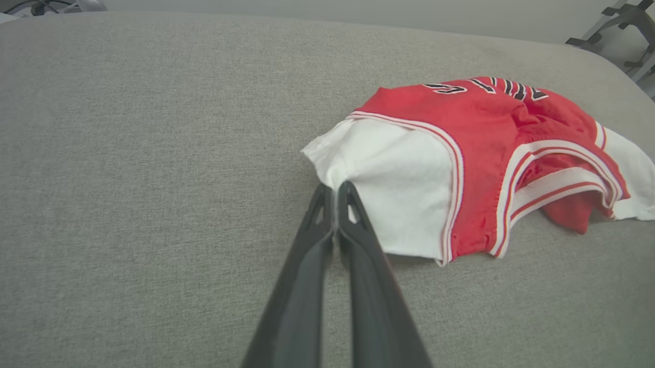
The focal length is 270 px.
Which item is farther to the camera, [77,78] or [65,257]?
[77,78]

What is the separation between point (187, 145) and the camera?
211 millimetres

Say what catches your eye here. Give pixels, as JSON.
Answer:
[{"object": "white sleeve", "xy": [391, 185]}]

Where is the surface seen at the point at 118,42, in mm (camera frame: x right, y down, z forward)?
(-213, -144, 255)

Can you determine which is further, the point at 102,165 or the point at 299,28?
the point at 299,28

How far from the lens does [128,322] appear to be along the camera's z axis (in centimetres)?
15.7

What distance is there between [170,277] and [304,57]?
0.247 meters

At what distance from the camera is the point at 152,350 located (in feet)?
0.507

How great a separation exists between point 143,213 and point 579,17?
92.6 cm

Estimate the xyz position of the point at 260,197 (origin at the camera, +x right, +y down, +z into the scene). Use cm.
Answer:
(-5.1, 1.0, 20.4)

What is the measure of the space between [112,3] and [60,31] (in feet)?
0.978

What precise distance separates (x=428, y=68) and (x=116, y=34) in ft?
1.158

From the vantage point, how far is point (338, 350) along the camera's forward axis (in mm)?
174

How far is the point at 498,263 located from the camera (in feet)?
0.716

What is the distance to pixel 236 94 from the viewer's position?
24.5cm

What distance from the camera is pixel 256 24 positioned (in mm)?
313

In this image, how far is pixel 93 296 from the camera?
158 millimetres

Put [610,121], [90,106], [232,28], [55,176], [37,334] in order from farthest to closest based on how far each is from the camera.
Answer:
1. [610,121]
2. [232,28]
3. [90,106]
4. [55,176]
5. [37,334]
